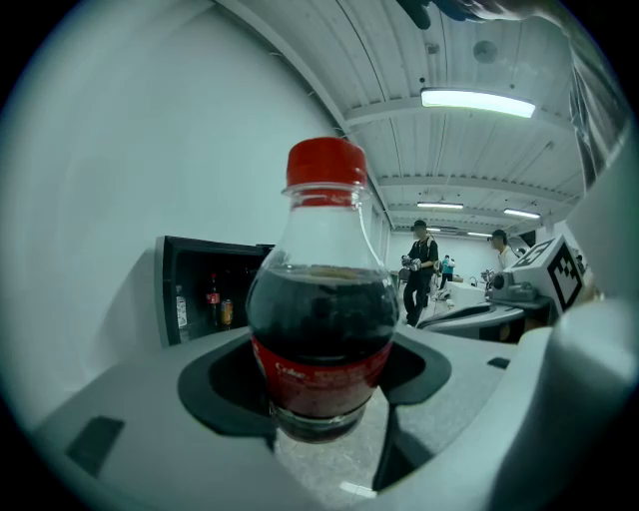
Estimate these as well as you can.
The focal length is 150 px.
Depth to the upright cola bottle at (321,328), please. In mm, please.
61
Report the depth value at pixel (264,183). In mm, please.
964
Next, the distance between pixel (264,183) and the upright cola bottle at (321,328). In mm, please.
1121
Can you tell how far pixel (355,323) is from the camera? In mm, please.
64
